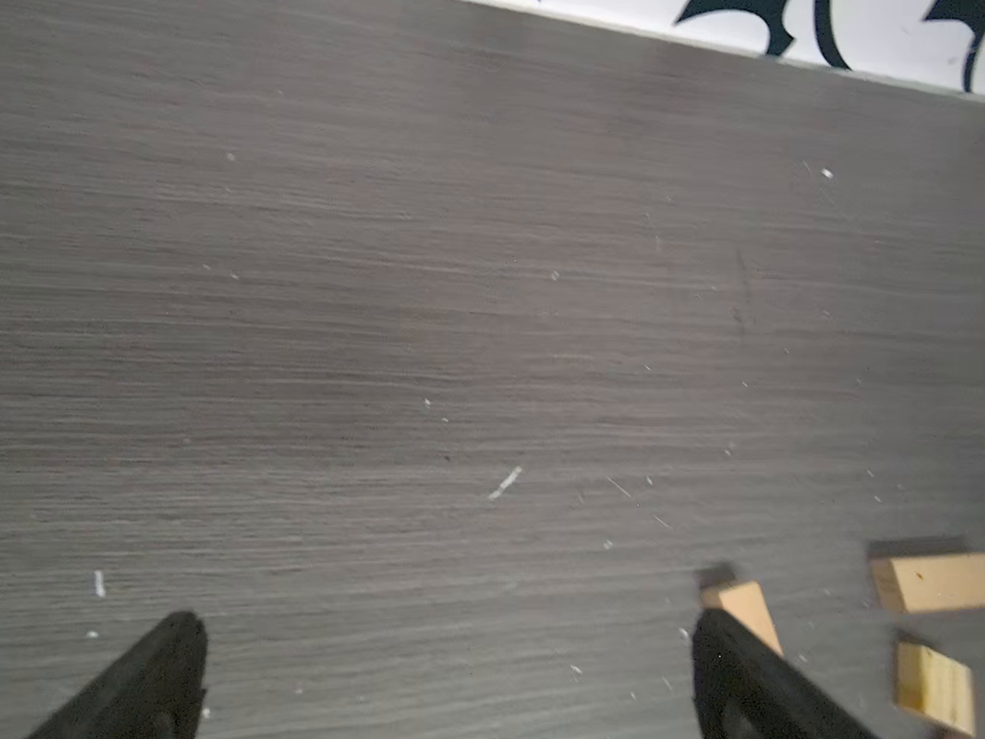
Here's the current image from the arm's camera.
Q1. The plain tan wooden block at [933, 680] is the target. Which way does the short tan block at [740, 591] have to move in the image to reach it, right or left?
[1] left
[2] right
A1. 2

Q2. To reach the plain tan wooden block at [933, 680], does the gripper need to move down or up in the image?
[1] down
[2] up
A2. 1

